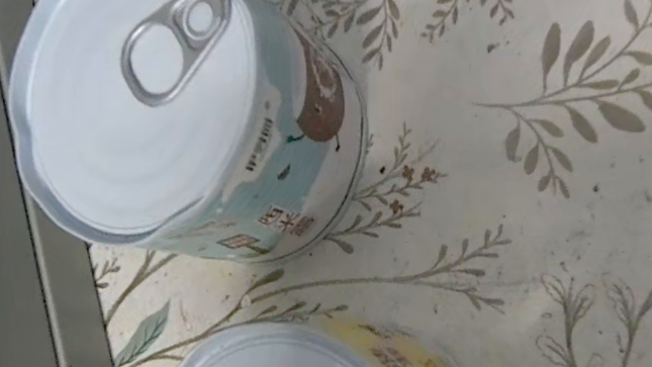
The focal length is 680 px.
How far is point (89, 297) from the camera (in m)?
0.244
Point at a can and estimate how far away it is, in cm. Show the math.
Pixel: (184, 108)
Opposite edges: (76, 235), (272, 7)
Apparent size = sqrt((272 - 76)^2 + (235 - 7)^2) = 301 px
True size: about 7.3 cm
Distance from the camera = focal length * true size / apparent size = 680 * 7.3 / 301 = 16.5 cm
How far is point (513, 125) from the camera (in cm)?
20.1
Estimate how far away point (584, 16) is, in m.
0.197
